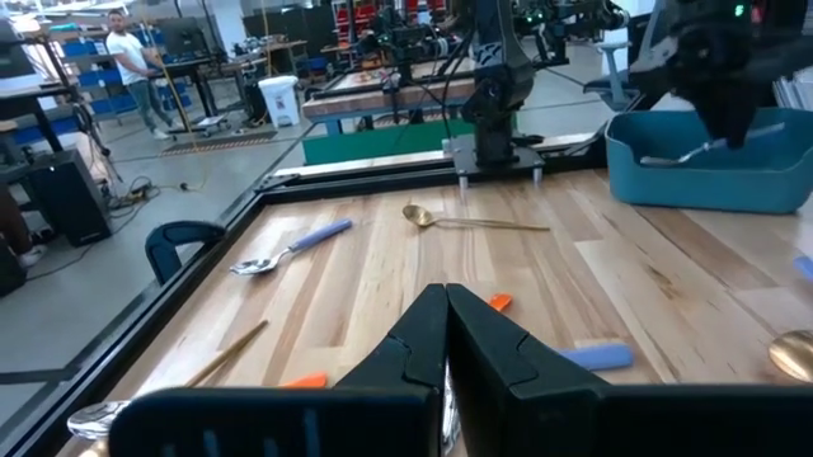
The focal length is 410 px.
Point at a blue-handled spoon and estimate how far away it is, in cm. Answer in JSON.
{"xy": [261, 265], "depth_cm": 46.4}
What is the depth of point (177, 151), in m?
4.957
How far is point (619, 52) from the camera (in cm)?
253.8
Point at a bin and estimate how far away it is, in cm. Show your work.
Position in the image: (277, 89)
Endpoints: (277, 78), (283, 124)
Span in pixels = sqrt((283 - 277)**2 + (124 - 78)**2) = 46 px
True span ~ 55.6 cm
Depth = focal length * true span / span in pixels = 410 * 55.6 / 46 = 495.6 cm
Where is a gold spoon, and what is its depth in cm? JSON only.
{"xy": [792, 347], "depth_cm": 26.9}
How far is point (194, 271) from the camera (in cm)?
46.4
